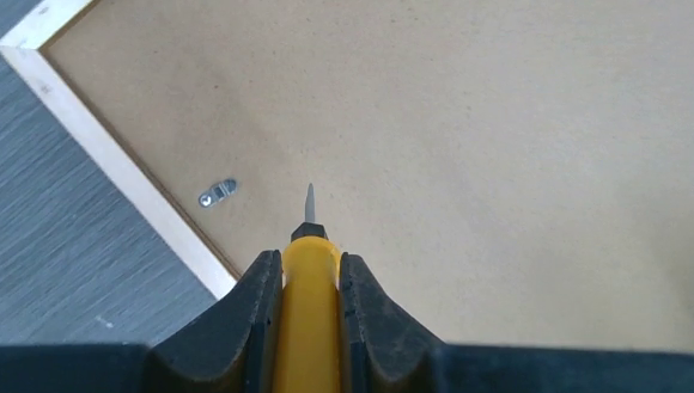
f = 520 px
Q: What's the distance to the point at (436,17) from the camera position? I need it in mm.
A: 270 mm
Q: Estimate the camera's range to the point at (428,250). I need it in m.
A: 0.293 m
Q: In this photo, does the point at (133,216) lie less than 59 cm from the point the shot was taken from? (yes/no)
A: Yes
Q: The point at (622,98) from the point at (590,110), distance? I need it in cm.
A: 1.9 cm
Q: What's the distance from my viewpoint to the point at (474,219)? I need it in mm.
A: 293 mm
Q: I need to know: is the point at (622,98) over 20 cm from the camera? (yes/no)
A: Yes
